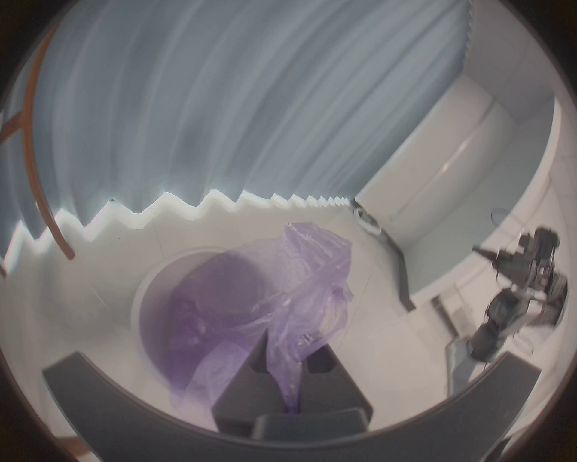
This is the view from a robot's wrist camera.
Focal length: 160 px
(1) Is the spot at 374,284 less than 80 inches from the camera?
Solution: yes
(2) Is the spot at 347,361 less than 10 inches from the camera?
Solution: no
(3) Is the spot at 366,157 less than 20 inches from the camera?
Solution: no
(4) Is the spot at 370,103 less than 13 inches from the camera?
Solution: no
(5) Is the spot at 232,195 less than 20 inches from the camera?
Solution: no
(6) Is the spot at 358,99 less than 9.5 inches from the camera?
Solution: no
